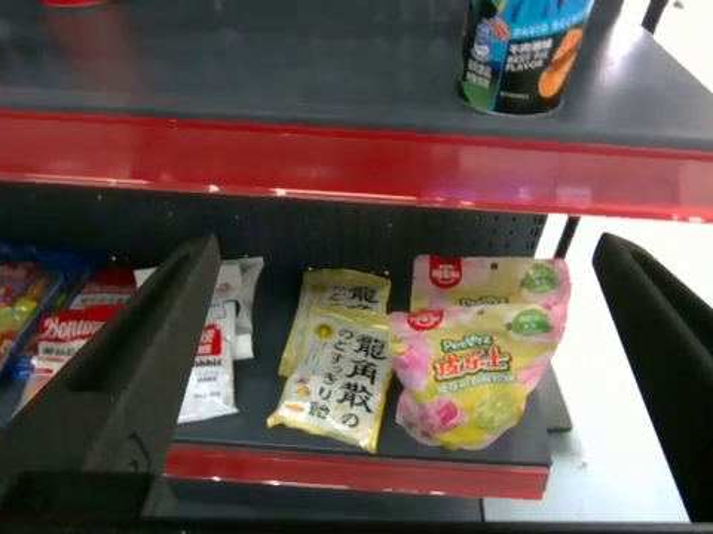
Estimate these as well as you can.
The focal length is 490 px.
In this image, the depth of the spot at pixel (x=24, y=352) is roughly 26 inches.
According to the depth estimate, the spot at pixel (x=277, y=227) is 28 inches from the camera.
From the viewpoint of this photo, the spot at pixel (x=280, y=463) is 23 inches away.
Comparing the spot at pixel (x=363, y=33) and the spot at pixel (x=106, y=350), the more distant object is the spot at pixel (x=363, y=33).
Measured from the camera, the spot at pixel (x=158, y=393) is 4 inches away.
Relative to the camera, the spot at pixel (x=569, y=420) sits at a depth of 45 inches.
